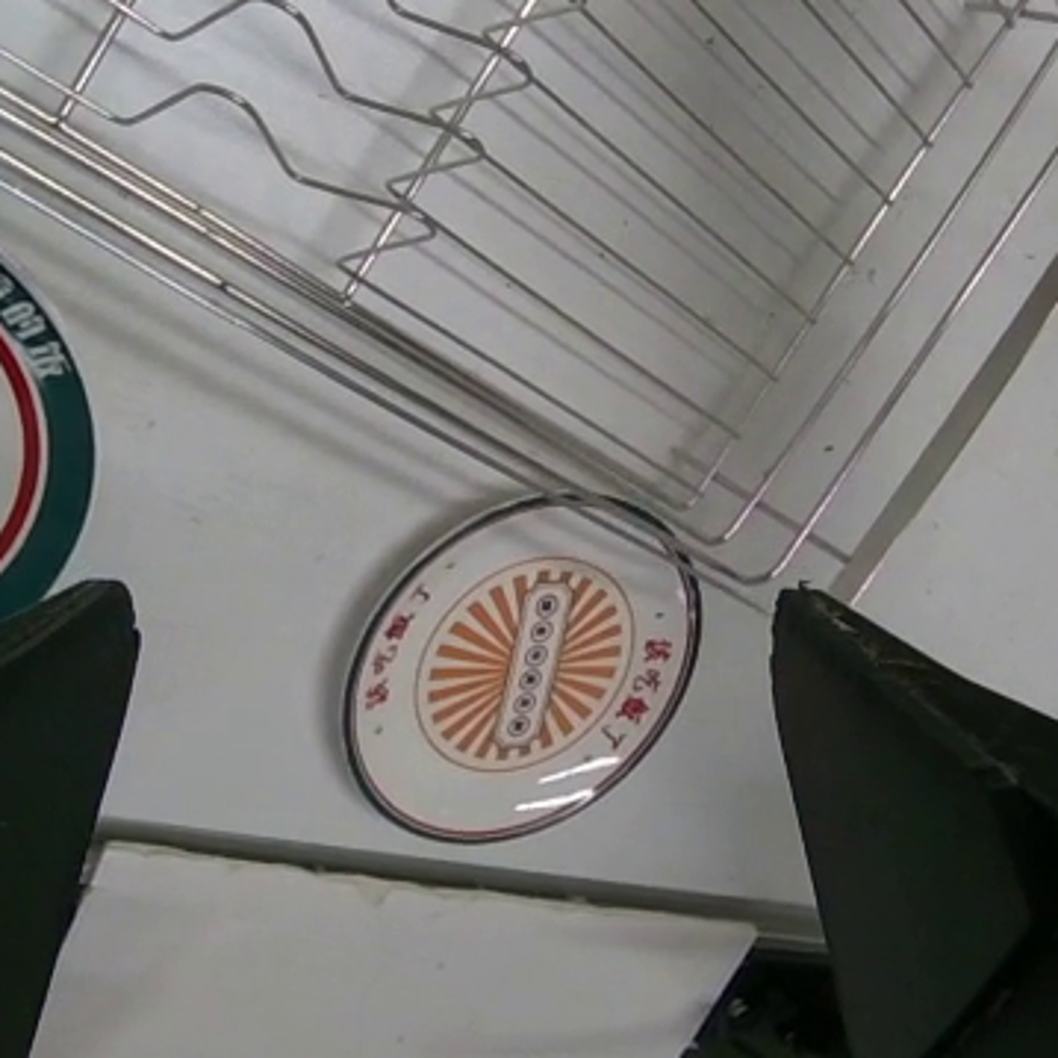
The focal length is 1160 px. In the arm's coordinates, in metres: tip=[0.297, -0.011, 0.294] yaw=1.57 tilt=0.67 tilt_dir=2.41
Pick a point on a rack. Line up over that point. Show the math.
Rack: pixel (623, 119)
Where the gripper would land: (72, 235)
Offset right in the image ≈ 0.212 m
Offset up in the image ≈ 0.028 m
Image right, in the arm's axes = (cos(yaw), sin(yaw)) = (cos(1.57), sin(1.57)) = (0.001, 1.000)
Image up, in the arm's axes = (-sin(yaw), cos(yaw)) = (-1.000, 0.001)
Move = offset right × image right + offset up × image up = 0.212 × (0.001, 1.000) + 0.028 × (-1.000, 0.001) = (-0.028, 0.212) m
New position = tip + move = (0.297, -0.011) + (-0.028, 0.212) = (0.269, 0.201) m
Length of the move = √((-0.028)² + 0.212²) = 0.214 m
Lined up to begin with (within 0.02 m)? 0.214 ≥ 0.02, so no
